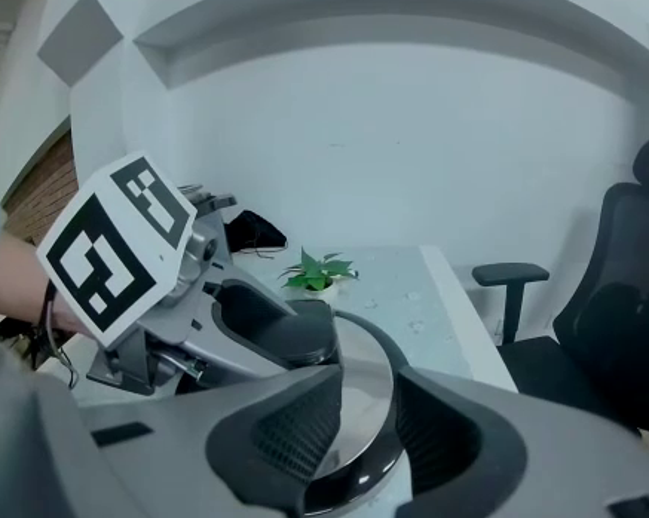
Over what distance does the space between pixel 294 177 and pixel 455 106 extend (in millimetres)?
503

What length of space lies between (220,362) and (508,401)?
0.14 metres

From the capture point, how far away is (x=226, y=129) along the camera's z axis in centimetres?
64.0

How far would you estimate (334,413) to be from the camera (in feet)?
0.33

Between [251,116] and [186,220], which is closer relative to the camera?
[186,220]

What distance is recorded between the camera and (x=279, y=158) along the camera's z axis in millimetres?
642

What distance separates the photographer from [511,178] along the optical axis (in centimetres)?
50.1

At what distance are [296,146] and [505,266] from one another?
68.5 cm

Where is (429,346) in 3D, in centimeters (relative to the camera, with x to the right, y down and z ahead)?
(13.7, 12.0, 26.6)

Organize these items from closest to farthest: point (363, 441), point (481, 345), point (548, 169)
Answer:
point (363, 441), point (481, 345), point (548, 169)

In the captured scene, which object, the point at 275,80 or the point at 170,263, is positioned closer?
the point at 170,263

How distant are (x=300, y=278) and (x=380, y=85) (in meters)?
0.55

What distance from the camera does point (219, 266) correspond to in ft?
0.65

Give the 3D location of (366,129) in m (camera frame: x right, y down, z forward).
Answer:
(0.102, -0.356, 0.558)

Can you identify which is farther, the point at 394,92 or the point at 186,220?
the point at 394,92

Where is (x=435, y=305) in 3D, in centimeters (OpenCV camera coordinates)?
(18.6, 8.0, 34.2)

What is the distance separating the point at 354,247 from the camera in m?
0.70

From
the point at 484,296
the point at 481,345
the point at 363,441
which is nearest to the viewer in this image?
the point at 363,441

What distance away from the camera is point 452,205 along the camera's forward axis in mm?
581

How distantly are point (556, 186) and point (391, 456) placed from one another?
857 millimetres

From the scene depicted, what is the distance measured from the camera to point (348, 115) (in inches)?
21.75

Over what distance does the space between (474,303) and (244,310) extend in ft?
2.60

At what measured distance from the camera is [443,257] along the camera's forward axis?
0.49m
